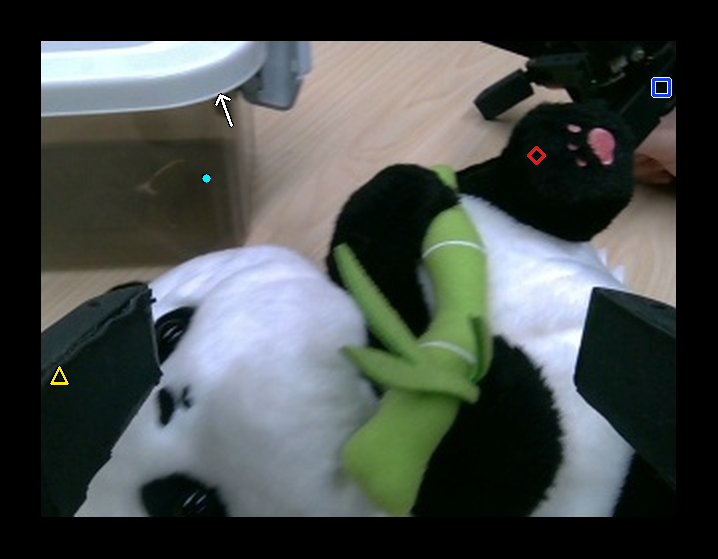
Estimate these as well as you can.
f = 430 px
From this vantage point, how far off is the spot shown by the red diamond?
0.190 metres
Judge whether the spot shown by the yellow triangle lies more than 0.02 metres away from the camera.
yes
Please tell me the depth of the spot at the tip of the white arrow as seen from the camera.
0.171 metres
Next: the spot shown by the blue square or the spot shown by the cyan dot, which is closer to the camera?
the spot shown by the cyan dot
